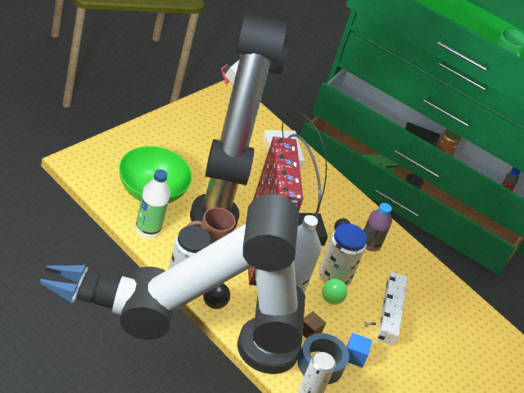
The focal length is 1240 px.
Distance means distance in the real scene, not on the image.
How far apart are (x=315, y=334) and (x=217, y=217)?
37.5 centimetres

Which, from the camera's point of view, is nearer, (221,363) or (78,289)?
(78,289)

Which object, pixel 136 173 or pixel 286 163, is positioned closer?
pixel 286 163

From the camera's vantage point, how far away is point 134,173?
10.043 ft

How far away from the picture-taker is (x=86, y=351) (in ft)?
11.799

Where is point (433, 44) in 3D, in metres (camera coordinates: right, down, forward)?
(0.534, -0.472, 3.858)

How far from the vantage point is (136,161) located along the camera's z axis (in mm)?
3063

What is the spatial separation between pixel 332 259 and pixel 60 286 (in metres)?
0.653

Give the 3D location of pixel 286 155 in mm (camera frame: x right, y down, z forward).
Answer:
(56, -91, 2795)

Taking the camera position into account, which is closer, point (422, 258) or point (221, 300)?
point (221, 300)

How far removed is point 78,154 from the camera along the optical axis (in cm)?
308.4

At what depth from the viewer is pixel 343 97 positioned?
418.9 cm

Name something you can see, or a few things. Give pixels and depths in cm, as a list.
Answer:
- ball (334, 291): 288.3 cm
- bottle (377, 227): 301.9 cm

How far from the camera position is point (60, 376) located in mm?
3517

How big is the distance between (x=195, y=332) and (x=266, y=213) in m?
1.315

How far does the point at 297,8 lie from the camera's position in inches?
197.78

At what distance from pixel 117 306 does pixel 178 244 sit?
22.9 cm

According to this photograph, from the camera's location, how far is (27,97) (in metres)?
4.293
